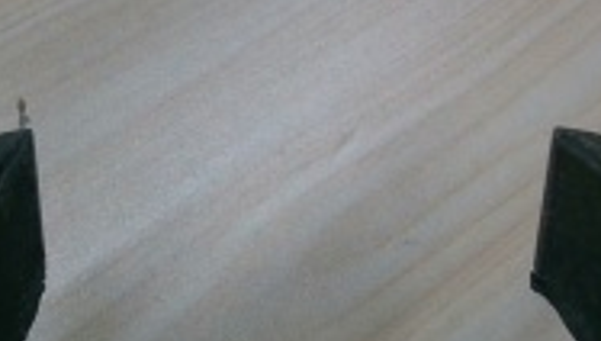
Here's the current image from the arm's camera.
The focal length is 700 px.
**Question:** At what distance from the camera does the surface at (547, 320) appear (cm)? Tell me briefly.
**Answer:** 13.3 cm or so.

**Question:** Is it more than 8 cm from the camera to the surface at (303, 304)? (Y/N)
**Answer:** Y

**Question:** Guess how far the surface at (570, 217) is from the lens. Answer in cm. Answer in a sentence.
**Answer:** It's about 9.1 cm away.

**Question:** Estimate the camera's range to the surface at (43, 159). Answer in cm. Tell me briefly.
**Answer:** Looks like 12.9 cm.

**Question:** How far is the surface at (326, 275) from me, looking through this camera (cm)? Tell me briefly.
**Answer:** Looks like 13.0 cm.

**Question:** Find out if the surface at (53, 201) is farther than 20 cm from the camera
(Y/N)
**Answer:** N

**Question:** Please estimate how far the surface at (43, 159) lies from the surface at (213, 130). Answer in cm. Tell me briefly.
**Answer:** Close to 3.3 cm.

